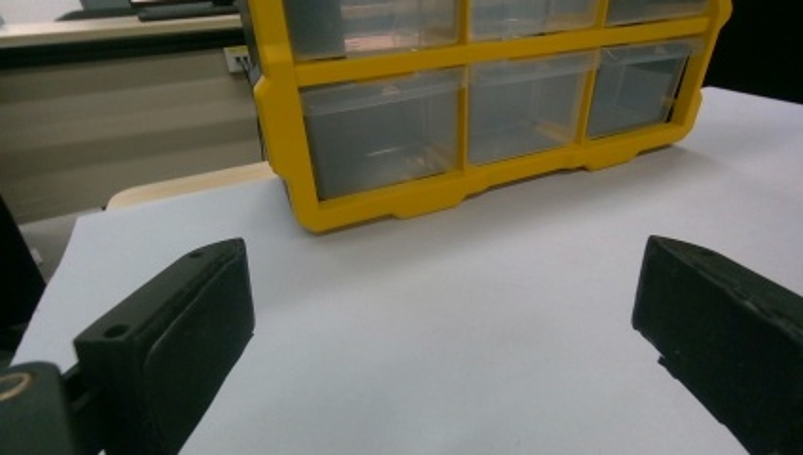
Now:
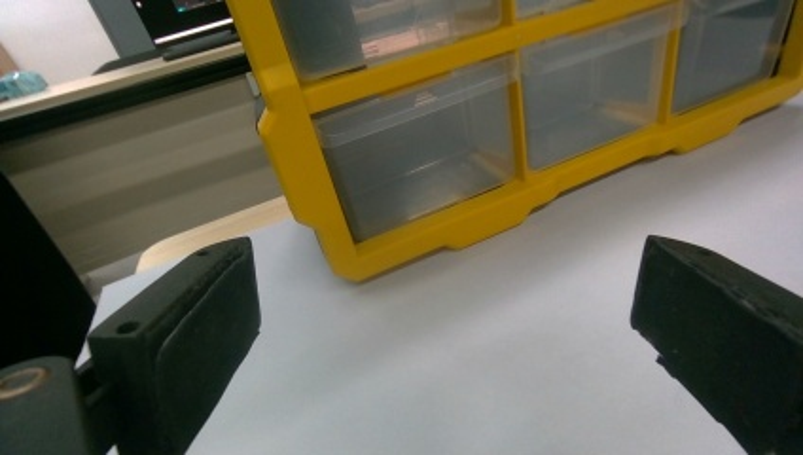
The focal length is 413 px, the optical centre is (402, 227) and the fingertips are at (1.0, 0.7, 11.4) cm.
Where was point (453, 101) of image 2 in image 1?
[413, 95]
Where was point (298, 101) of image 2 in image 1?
[290, 75]
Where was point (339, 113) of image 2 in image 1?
[321, 90]
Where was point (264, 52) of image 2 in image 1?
[269, 30]
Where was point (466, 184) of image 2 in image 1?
[416, 168]
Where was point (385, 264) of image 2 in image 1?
[341, 221]
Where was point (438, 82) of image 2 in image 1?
[403, 79]
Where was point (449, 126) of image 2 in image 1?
[409, 118]
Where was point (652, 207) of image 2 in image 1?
[559, 206]
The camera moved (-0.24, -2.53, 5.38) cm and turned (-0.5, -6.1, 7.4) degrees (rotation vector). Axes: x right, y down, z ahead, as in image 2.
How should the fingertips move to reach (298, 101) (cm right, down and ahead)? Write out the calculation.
Same point in image 1: (290, 75)
Lens distortion: small
Without the rotation = (290, 75) rotated by (0.5, 6.1, -7.4) degrees = (317, 87)
Parallax in x = 317 - 298 = 19 px
Pixels from centre = 317 - 402 = -85 px
Depth = (focal length * move right - pixels from centre * move ahead) / parallax = (413 * (-0.24) - (-85) * 5.38) / 19 = (-99.12 - (-457.3)) / 19 = 358.18 / 19 = 18.9 cm
Right of the camera = (x - centre x) * depth / focal length = (298 - 402) * 18.9 / 413 = -4.8 cm
Down from the camera = (y - centre y) * depth / focal length = (101 - 227) * 18.9 / 413 = -5.8 cm
From the fingertips = (right, down, depth) - fingertips = (-4.8, -5.8, 18.9) - (1.0, 0.7, 11.4) = (-5.8, -6.5, 7.5) cm
Is that point where the fingertips would close? no
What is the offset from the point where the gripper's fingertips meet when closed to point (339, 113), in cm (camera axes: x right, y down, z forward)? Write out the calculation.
Same point in image 1: (321, 90)
Lens distortion: small
Without the rotation = (321, 90) rotated by (0.5, 6.1, -7.4) degrees = (349, 97)
Parallax in y = 97 - 113 = -16 px
Pixels from centre = 97 - 227 = -130 px
Depth = (focal length * move down - pixels from centre * move ahead) / parallax = (413 * (-2.53) - (-130) * 5.38) / (-16) = (-1044.89 - (-699.4)) / (-16) = -345.49 / (-16) = 21.6 cm
Right of the camera = (x - centre x) * depth / focal length = (339 - 402) * 21.6 / 413 = -3.3 cm
Down from the camera = (y - centre y) * depth / focal length = (113 - 227) * 21.6 / 413 = -6.0 cm
From the fingertips = (right, down, depth) - fingertips = (-3.3, -6.0, 21.6) - (1.0, 0.7, 11.4) = (-4.3, -6.7, 10.2) cm
Is that point where the fingertips would close? no
